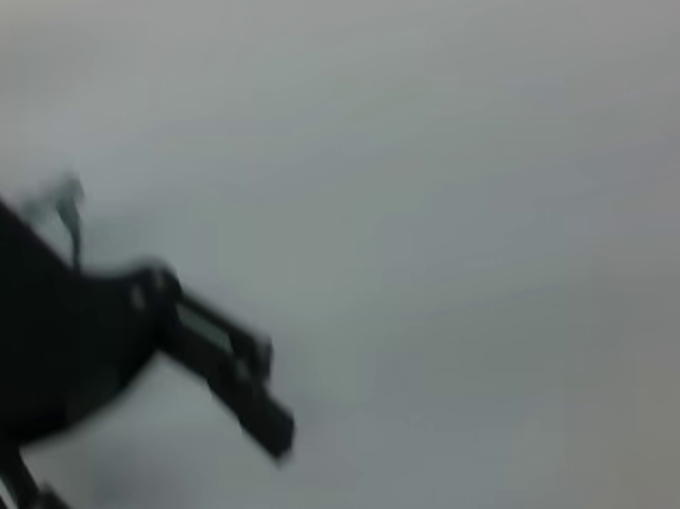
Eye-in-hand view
**Question:** Give me the range from the camera to the spot at pixel (637, 16).
**Answer:** ~67.1 centimeters

**Question:** Which is nearer to the camera, would you say: the spot at pixel (478, 404) or the spot at pixel (124, 361)?
**Answer:** the spot at pixel (124, 361)

**Question:** How far is the spot at pixel (402, 242) from me, looking through this camera?
**Answer:** ~56.6 centimeters

**Question:** Based on this photo, what's the distance between the spot at pixel (478, 404) and the spot at pixel (46, 479)?
**Answer:** ~16.7 centimeters

**Question:** What's the extra depth of the spot at pixel (566, 1) beyond the spot at pixel (1, 238)?
**Answer:** ~26.0 centimeters

**Question:** Say whether the spot at pixel (46, 479) is located less than 27 centimeters from the camera that shot this.
**Answer:** nope

